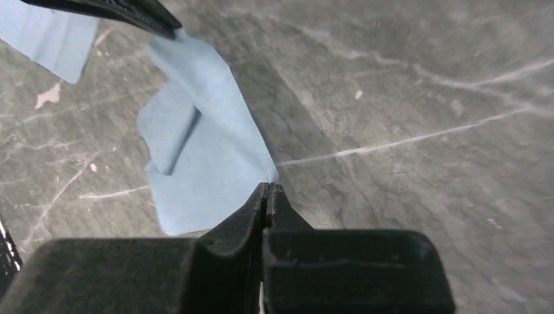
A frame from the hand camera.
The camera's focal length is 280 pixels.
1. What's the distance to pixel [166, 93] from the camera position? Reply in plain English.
Pixel [166, 93] sits about 21.4 centimetres away.
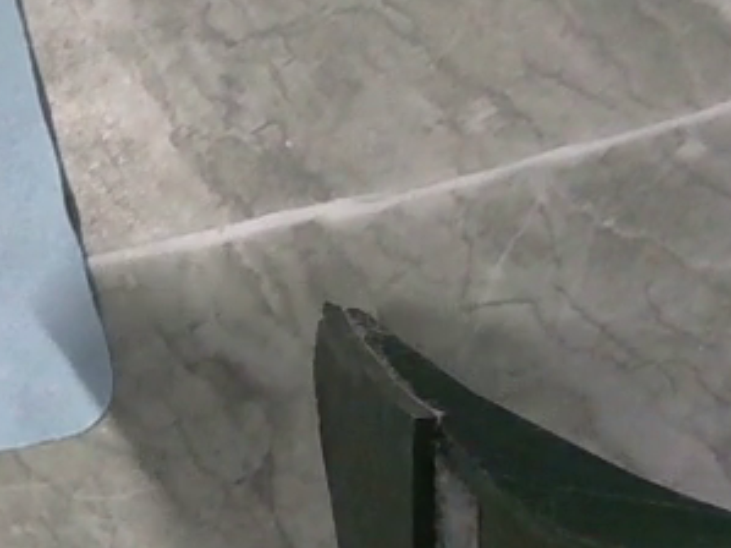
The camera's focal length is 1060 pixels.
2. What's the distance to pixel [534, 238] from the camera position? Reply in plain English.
Pixel [534, 238] sits about 15.0 centimetres away.
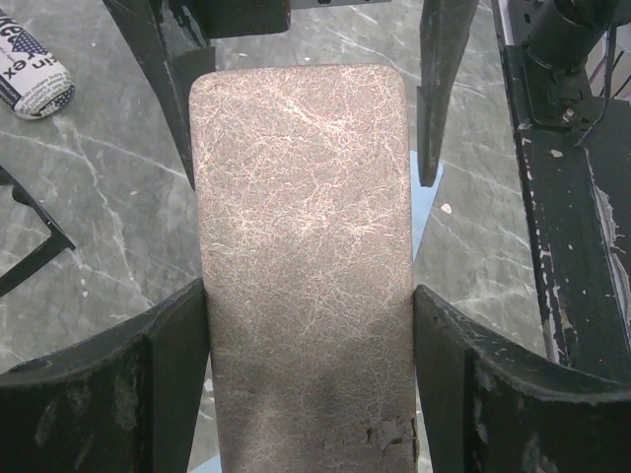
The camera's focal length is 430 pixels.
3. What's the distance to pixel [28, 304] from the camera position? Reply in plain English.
Pixel [28, 304] sits about 32.9 centimetres away.
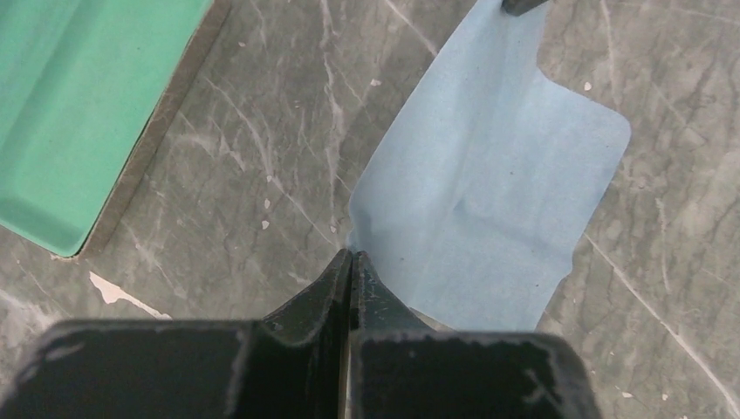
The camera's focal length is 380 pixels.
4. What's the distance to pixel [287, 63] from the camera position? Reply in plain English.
Pixel [287, 63] sits about 20.0 centimetres away.
